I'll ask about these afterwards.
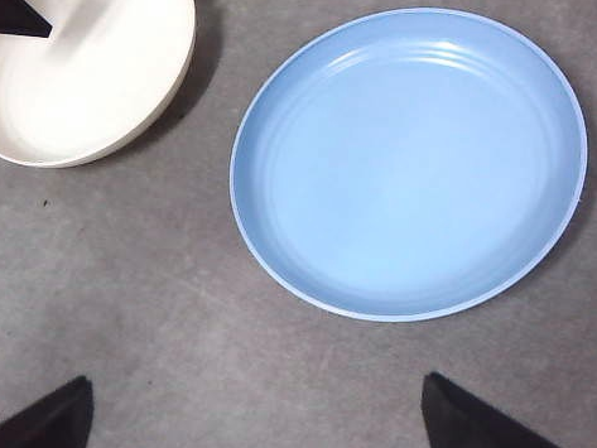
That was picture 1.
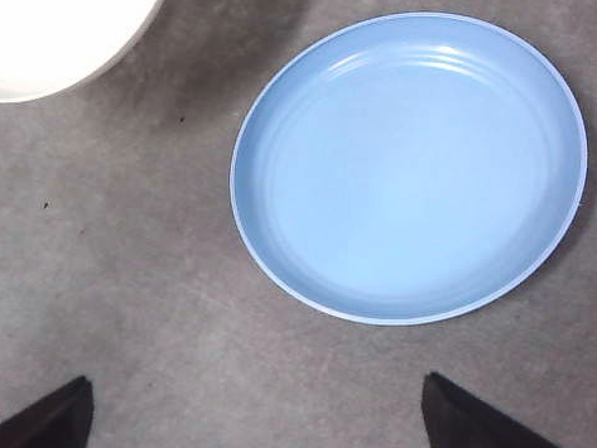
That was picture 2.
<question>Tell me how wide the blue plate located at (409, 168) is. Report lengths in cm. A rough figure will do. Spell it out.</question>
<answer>twenty centimetres</answer>
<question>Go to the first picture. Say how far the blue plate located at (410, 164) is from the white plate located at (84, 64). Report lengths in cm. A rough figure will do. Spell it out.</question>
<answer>twenty-eight centimetres</answer>
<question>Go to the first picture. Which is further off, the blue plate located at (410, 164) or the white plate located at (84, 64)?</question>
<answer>the white plate</answer>
